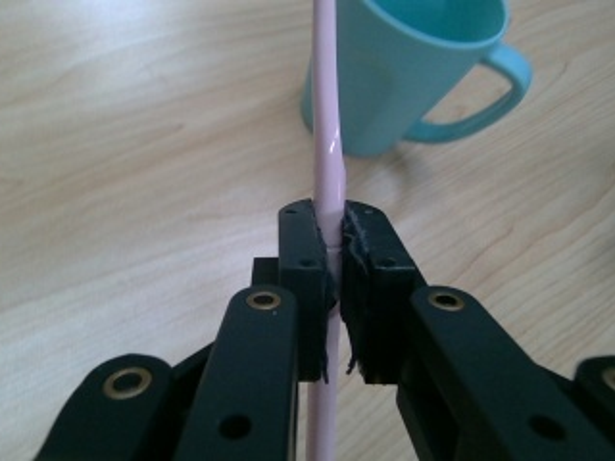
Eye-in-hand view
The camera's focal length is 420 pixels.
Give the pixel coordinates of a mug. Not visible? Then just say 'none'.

398,68

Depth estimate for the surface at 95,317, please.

about 19 cm

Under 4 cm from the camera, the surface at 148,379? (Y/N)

N

